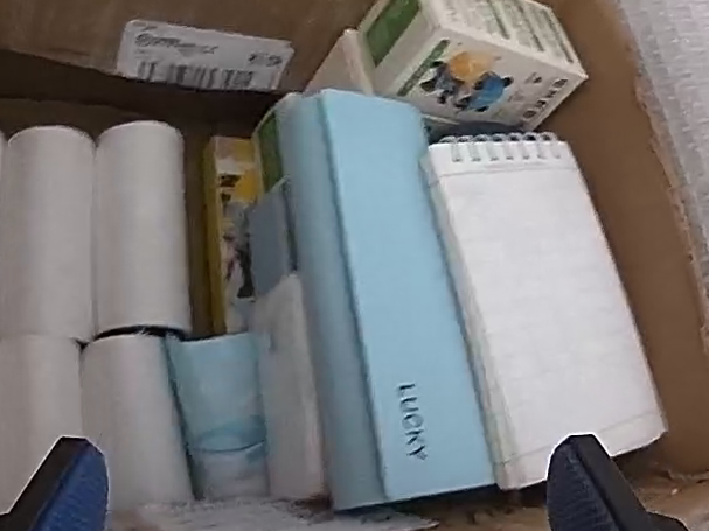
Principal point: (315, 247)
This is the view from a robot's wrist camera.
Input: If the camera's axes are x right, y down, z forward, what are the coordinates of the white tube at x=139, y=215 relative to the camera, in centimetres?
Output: (-7.2, -1.1, 28.6)
